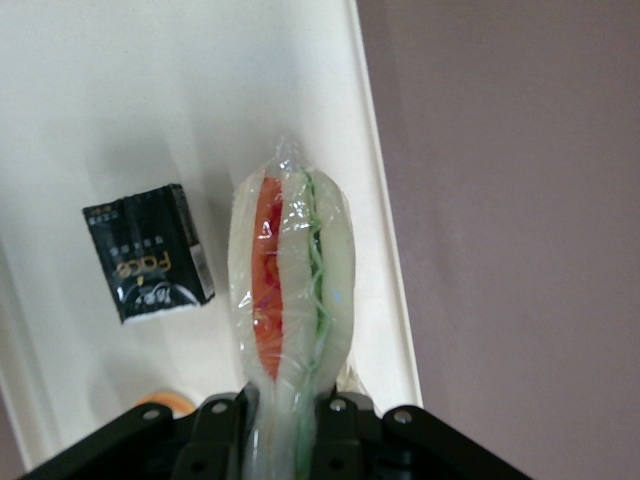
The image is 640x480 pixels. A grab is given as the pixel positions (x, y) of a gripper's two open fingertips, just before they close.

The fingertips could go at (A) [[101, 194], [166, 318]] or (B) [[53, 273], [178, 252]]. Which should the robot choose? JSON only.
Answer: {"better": "A", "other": "finger_hits_object"}

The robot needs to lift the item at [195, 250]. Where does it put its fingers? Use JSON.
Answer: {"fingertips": [[99, 269], [223, 238]]}

